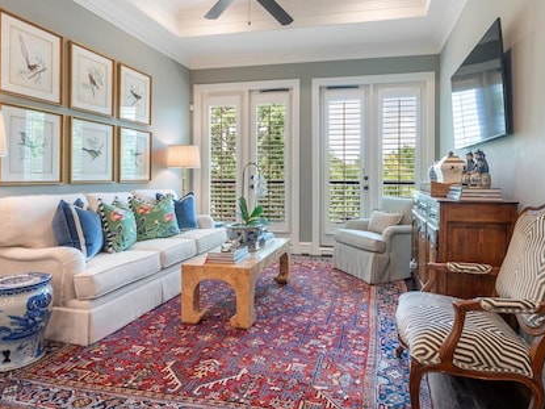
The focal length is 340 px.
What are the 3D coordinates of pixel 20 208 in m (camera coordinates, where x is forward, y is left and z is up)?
(2.83, 1.89, -0.01)

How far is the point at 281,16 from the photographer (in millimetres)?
3317

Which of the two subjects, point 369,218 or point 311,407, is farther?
point 369,218

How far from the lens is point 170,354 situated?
2430mm

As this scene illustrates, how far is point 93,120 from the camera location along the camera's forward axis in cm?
388

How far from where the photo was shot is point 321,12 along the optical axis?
159 inches

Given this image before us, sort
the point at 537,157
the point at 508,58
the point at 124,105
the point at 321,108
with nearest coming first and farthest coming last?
1. the point at 537,157
2. the point at 508,58
3. the point at 124,105
4. the point at 321,108

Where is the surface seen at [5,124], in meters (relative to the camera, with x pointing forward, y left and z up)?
(3.01, 2.16, 0.68)

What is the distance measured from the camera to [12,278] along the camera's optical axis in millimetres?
2414

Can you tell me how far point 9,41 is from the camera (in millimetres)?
2957

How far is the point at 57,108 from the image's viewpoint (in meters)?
3.46

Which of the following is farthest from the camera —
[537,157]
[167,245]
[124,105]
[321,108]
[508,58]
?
[321,108]

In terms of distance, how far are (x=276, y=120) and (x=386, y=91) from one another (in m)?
1.70

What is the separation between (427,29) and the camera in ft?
13.3

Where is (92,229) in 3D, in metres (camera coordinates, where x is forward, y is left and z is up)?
(3.06, 1.47, -0.19)

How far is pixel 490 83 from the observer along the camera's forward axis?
2.28m

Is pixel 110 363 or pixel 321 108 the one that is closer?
pixel 110 363

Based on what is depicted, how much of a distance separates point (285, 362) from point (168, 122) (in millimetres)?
3905

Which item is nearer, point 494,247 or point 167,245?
point 494,247

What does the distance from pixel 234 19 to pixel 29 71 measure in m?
2.37

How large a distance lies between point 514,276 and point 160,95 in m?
4.66

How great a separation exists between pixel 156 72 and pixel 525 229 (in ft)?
15.3

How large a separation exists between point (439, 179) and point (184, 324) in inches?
90.0
